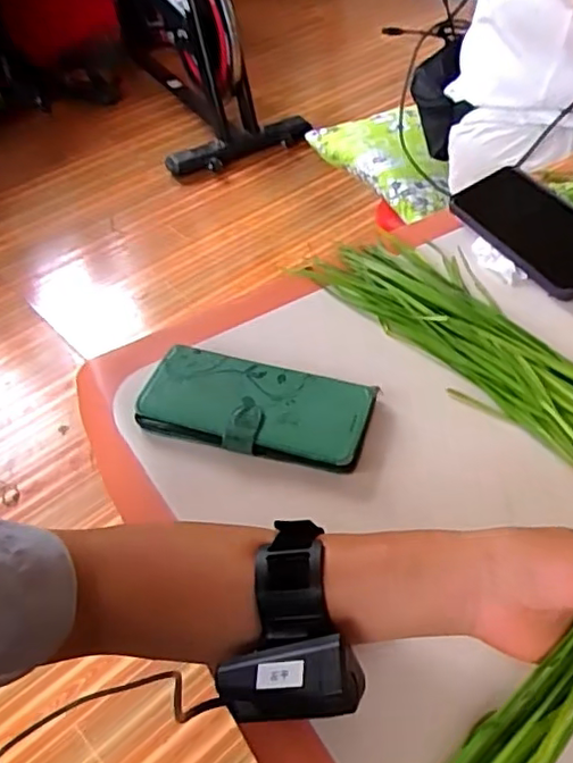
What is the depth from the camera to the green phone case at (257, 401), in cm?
48.4
